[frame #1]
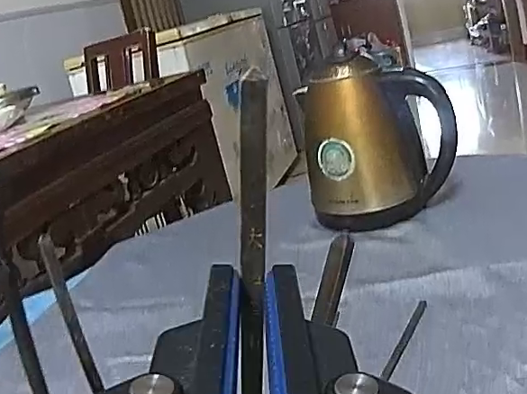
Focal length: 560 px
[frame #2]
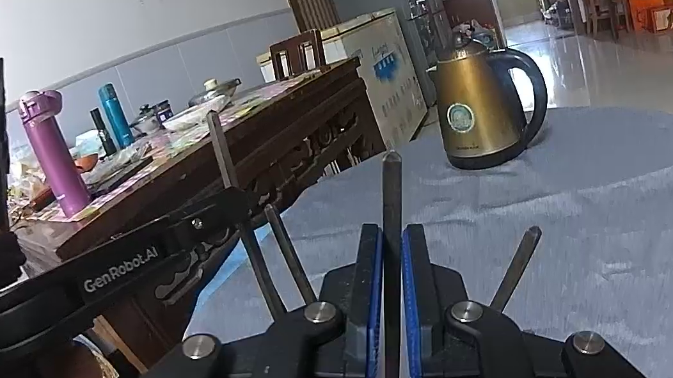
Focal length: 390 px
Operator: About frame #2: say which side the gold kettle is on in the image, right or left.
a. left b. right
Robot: b.
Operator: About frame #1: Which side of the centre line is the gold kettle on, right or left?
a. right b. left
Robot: a.
